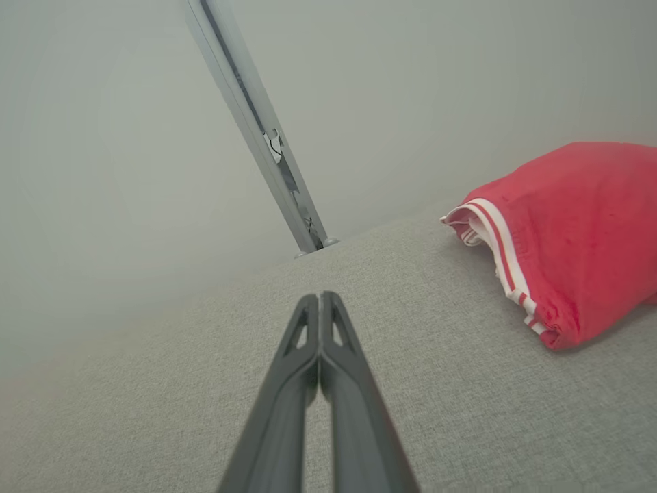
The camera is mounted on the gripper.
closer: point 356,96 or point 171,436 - point 171,436
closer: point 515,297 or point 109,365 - point 515,297
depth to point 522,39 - 61 centimeters
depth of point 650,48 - 62 centimeters
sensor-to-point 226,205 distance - 71 centimeters
